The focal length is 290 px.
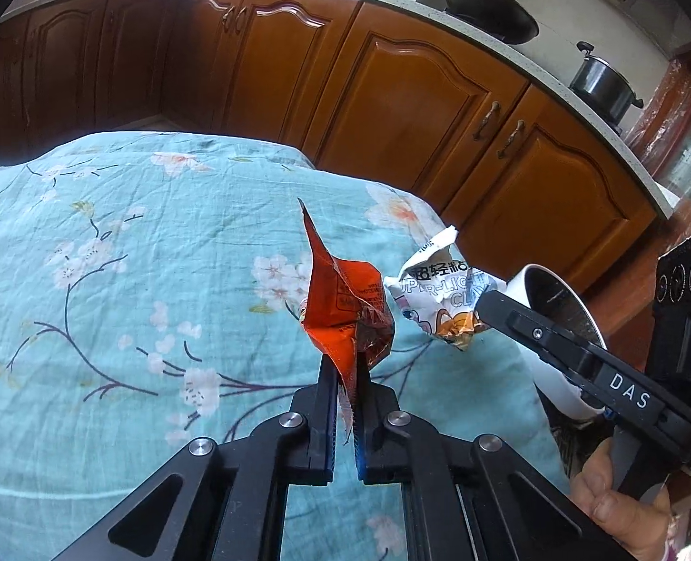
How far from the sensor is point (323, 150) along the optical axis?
0.81m

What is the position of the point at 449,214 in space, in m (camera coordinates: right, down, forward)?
(0.273, -0.174, 0.730)

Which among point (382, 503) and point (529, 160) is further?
point (529, 160)

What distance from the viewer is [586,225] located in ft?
1.76

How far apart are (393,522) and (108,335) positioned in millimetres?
183

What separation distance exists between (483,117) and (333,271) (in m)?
0.66

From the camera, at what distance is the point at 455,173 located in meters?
0.66

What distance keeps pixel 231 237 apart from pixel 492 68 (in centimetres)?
65.8

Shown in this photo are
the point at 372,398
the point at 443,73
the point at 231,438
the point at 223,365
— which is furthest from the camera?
the point at 443,73

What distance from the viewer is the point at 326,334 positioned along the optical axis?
0.10m

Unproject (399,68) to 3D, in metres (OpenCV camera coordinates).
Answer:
(0.134, -0.515, 0.575)

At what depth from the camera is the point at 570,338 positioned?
9.3 centimetres

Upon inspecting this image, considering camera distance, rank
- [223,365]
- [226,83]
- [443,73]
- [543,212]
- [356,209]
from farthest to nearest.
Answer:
[226,83] → [543,212] → [443,73] → [356,209] → [223,365]

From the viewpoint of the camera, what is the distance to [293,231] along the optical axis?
22.6 cm

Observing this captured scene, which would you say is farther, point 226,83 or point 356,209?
point 226,83

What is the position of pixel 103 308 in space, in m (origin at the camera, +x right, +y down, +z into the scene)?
(-0.140, 0.015, 0.129)

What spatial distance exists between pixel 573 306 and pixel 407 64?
626 millimetres

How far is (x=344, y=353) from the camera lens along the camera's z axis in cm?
9.0

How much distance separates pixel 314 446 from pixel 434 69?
2.445 feet

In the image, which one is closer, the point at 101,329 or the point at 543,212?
the point at 101,329

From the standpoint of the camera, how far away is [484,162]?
60.8 centimetres

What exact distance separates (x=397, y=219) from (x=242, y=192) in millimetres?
149

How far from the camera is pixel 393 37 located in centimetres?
53.0
